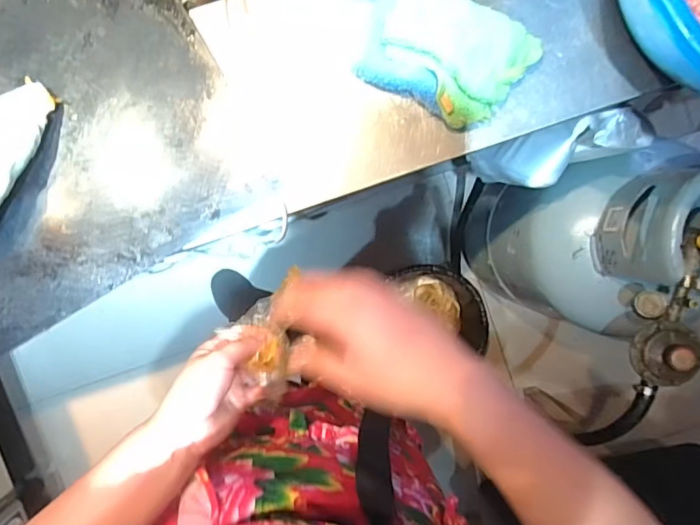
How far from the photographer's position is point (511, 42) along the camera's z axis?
460 mm

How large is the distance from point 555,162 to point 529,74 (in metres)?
0.203

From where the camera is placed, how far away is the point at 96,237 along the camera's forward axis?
0.434 meters

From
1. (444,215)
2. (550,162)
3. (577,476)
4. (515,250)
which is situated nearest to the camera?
(577,476)

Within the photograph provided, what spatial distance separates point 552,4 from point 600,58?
0.066 metres

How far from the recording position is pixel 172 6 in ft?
1.407

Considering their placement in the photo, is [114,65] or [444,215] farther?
[444,215]

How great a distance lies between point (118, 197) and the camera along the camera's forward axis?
0.434 metres

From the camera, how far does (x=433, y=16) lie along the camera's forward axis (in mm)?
448

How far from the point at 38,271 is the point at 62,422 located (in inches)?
41.12

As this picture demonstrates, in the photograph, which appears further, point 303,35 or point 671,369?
point 671,369

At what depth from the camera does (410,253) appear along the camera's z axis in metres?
1.307

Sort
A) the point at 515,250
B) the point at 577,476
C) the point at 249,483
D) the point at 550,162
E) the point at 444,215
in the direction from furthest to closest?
the point at 444,215 > the point at 515,250 > the point at 550,162 > the point at 249,483 > the point at 577,476

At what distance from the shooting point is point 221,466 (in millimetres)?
434

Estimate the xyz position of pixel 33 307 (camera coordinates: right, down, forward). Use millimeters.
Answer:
(-293, 41, 433)

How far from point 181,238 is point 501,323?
1037 millimetres

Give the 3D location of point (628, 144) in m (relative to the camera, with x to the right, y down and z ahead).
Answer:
(0.306, -0.130, 0.588)

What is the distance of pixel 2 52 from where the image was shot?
424 millimetres

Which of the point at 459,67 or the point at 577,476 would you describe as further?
the point at 459,67

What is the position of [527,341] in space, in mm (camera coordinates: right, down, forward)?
(448, 203, 1315)

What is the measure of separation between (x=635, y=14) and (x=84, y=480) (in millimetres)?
578

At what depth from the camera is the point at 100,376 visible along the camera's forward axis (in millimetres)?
1299

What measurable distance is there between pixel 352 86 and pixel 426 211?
83.4cm
